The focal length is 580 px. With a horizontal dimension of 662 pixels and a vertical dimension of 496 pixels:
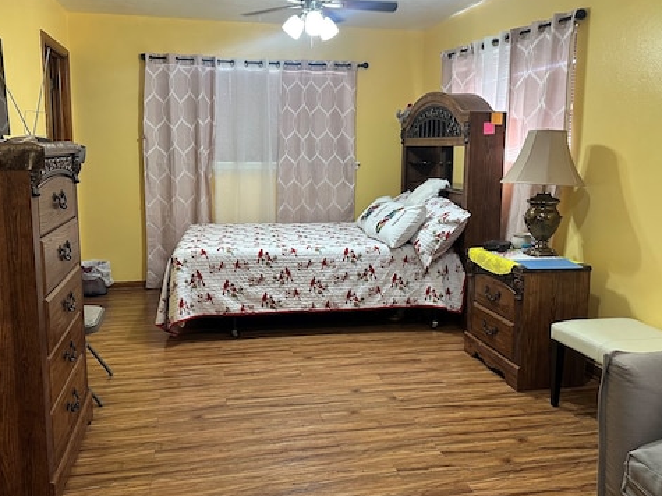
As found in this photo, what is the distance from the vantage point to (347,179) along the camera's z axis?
561 centimetres

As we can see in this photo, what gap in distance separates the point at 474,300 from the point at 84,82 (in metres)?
3.80

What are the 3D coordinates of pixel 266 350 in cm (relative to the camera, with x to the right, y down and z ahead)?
(-41, 66, 377)

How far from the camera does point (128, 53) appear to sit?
507 cm

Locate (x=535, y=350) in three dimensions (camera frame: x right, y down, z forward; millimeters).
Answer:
(1089, 543, 3102)

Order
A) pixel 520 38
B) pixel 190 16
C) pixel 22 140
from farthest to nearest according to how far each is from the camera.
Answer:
pixel 190 16 → pixel 520 38 → pixel 22 140

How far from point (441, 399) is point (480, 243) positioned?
4.36 ft

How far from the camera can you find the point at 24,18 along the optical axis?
357cm

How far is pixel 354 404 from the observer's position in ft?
9.75

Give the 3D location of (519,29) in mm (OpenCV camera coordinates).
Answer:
(1240, -1438, 3771)

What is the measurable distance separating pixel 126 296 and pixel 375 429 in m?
3.13

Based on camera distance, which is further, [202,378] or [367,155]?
[367,155]

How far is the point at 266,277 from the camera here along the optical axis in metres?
3.92

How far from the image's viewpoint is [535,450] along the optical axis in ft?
8.32

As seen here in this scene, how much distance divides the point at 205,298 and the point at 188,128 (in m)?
2.00

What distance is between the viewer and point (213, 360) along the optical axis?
3.59 metres

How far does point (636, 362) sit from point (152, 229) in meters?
4.41

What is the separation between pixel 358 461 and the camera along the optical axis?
2447mm

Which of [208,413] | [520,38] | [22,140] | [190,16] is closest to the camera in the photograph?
[22,140]

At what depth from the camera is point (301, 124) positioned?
17.8 ft

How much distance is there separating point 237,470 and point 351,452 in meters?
0.49
